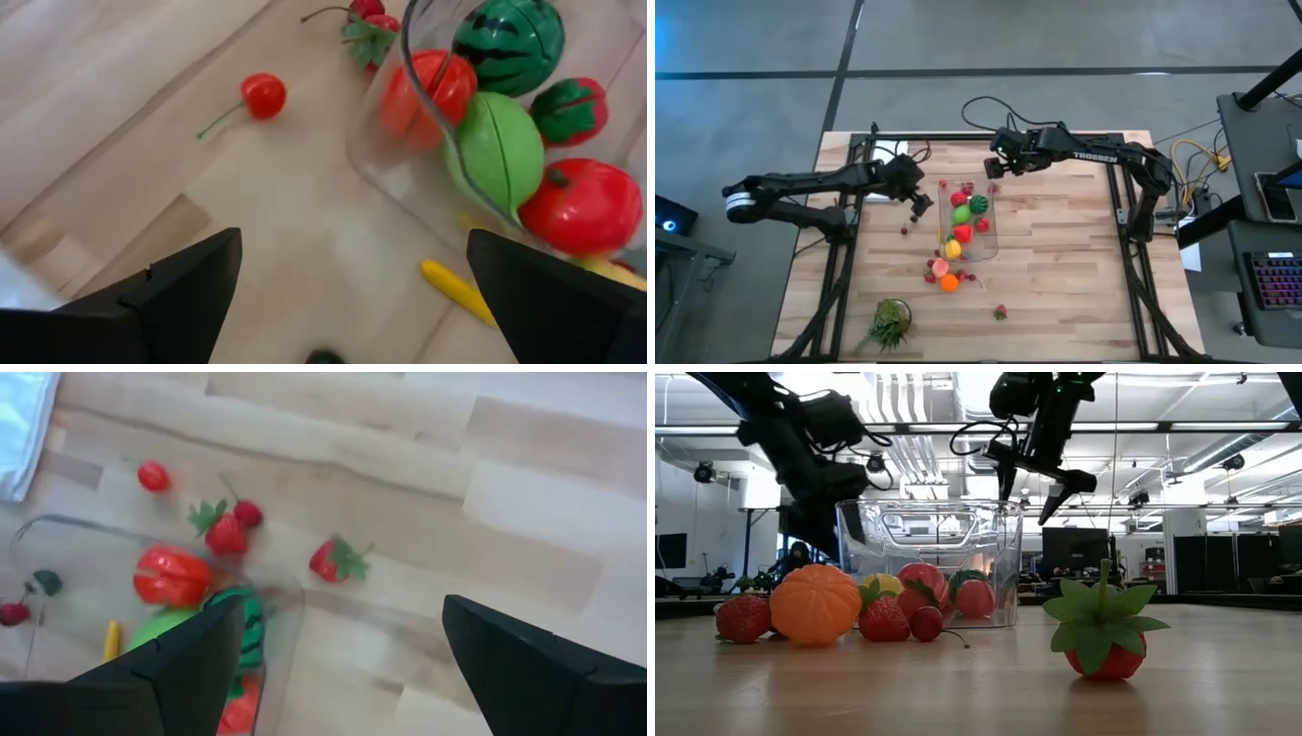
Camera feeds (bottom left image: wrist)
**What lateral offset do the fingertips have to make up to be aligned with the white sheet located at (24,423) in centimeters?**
left: 29.9 cm

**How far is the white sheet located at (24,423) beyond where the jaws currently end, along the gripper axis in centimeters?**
approx. 24.3 cm

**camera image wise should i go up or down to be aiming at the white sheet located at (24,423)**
up

